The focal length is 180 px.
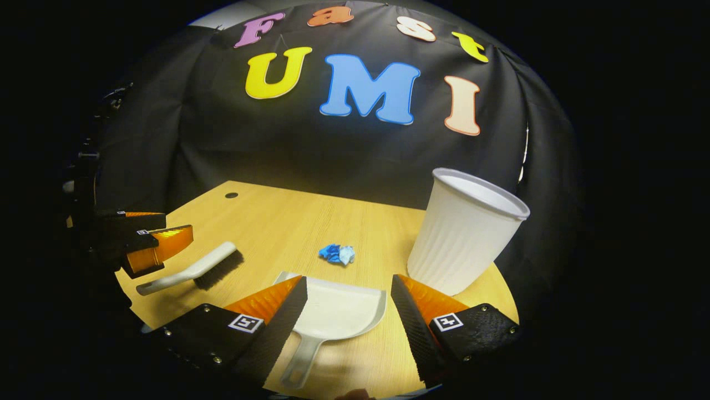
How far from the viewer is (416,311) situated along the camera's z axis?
0.289 feet

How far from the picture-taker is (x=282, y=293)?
0.11 metres

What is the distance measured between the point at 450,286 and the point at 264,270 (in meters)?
0.36

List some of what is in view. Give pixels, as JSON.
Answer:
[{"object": "white dustpan", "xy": [335, 314]}, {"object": "white ribbed bin", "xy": [466, 231]}, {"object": "broom", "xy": [194, 269]}, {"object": "desktop", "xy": [288, 216]}]

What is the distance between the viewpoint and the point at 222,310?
66mm

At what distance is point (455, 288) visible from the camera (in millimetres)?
281

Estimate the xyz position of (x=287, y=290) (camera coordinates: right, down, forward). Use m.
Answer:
(-0.044, 0.059, 0.114)

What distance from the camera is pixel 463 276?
25.7cm

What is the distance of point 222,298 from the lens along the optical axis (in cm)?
23.5

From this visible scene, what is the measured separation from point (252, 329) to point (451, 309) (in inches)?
4.25

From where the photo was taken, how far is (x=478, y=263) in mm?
232

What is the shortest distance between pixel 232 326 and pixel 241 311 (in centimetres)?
2.4

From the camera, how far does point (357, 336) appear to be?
0.23 metres

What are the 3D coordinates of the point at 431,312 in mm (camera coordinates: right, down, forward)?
(47, 62, 85)
